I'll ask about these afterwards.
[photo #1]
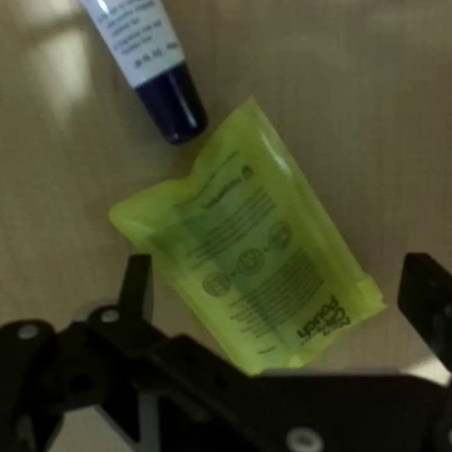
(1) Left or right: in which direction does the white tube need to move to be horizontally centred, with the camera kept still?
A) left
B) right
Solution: B
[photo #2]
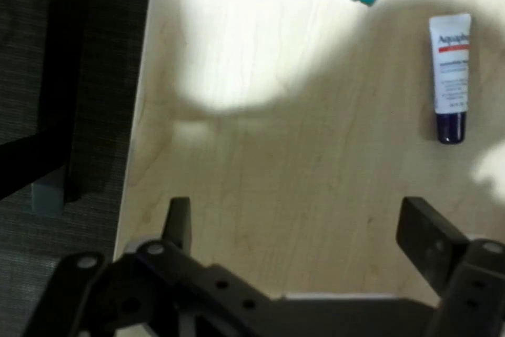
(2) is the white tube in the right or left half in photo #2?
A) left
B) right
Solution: B
